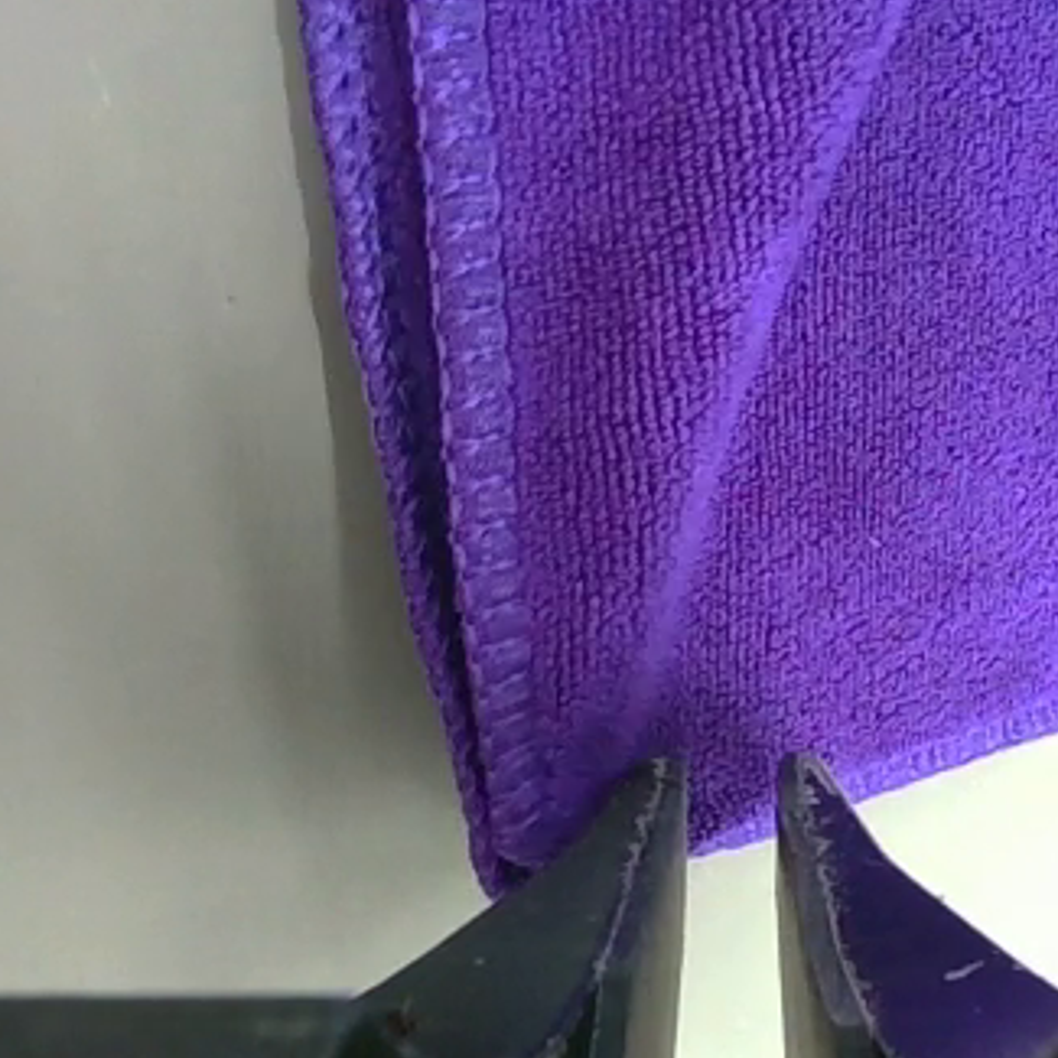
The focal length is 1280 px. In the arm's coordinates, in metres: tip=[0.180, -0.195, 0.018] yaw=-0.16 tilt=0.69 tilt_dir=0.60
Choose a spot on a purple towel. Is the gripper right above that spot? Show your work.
Purple towel: pixel (948, 297)
Going straight down, the gripper lands at: (707, 772)
Offset right in the picture: about 0.032 m
Offset up in the picture: about 0.053 m
Picture right, in the arm's axes = (cos(yaw), sin(yaw)) = (cos(-0.16), sin(-0.16)) = (0.987, -0.159)
Picture up, in the arm's axes = (-sin(yaw), cos(yaw)) = (0.159, 0.987)
Move = offset right * picture right + offset up * picture up = 0.032 * (0.987, -0.159) + 0.053 * (0.159, 0.987) = (0.040, 0.047) m
New position = tip + move = (0.180, -0.195) + (0.040, 0.047) = (0.220, -0.148) m
Length of the move = sqrt(0.040^2 + 0.047^2) = 0.062 m
Lined up (within 0.02 m)? 0.062 >= 0.02, so no
